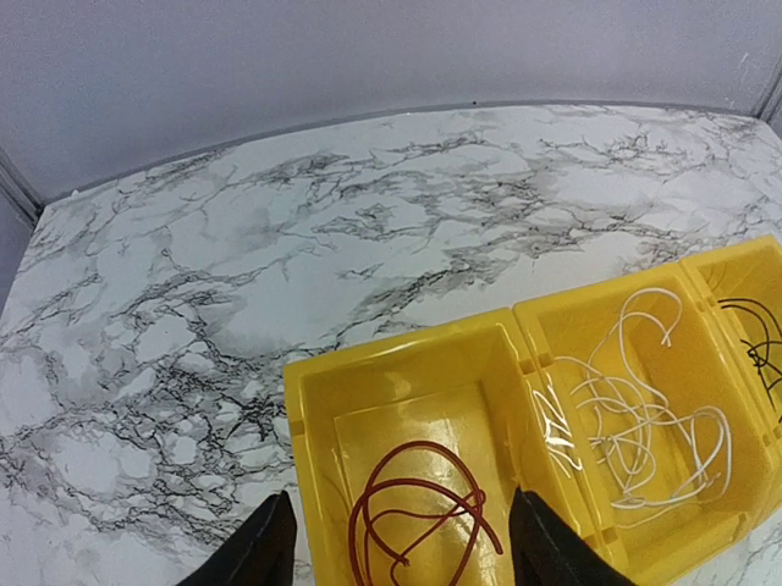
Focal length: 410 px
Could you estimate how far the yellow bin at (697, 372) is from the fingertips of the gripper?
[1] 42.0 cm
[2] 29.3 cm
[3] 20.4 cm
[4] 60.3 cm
[3]
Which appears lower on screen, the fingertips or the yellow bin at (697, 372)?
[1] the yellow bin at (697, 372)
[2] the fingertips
[2]
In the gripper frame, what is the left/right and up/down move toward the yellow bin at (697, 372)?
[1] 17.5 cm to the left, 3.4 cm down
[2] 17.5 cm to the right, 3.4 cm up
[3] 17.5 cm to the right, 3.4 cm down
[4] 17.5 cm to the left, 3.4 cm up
[3]
